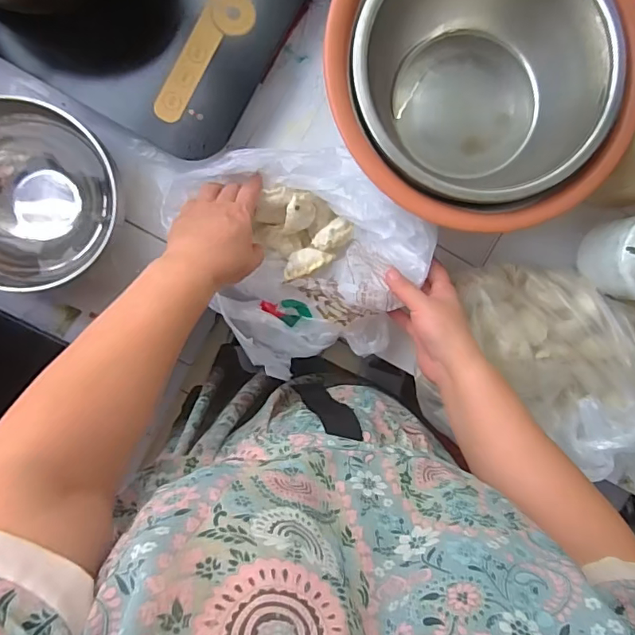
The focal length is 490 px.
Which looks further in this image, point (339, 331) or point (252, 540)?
point (339, 331)

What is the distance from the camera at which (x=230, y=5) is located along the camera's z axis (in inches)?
19.57

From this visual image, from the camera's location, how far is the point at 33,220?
52.7 centimetres

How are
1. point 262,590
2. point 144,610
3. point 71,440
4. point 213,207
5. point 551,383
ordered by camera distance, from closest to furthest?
point 144,610 < point 262,590 < point 71,440 < point 213,207 < point 551,383

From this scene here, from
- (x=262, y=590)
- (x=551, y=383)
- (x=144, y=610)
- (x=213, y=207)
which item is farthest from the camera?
(x=551, y=383)

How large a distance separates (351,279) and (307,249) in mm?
63

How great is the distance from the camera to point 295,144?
0.560 meters

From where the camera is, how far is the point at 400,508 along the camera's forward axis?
0.320 meters

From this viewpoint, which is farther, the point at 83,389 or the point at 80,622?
the point at 83,389

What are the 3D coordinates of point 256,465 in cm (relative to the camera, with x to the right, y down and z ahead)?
(-3.7, 9.3, 31.5)

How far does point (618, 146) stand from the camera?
438 millimetres

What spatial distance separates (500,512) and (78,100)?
570 millimetres

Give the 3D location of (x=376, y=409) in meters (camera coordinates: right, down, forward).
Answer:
(0.058, 0.088, 0.470)

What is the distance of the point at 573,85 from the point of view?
0.471 meters

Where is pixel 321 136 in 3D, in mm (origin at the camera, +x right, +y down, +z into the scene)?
(6, -204, 557)

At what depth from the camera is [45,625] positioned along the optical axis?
0.221 meters

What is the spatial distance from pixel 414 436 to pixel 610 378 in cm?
26.0

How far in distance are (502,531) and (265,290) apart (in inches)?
13.25

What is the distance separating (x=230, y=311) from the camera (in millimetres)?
491

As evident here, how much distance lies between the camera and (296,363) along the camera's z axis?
3.123 ft

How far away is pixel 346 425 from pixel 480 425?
4.40 inches

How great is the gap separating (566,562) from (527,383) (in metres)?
0.267

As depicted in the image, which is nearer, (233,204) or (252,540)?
(252,540)
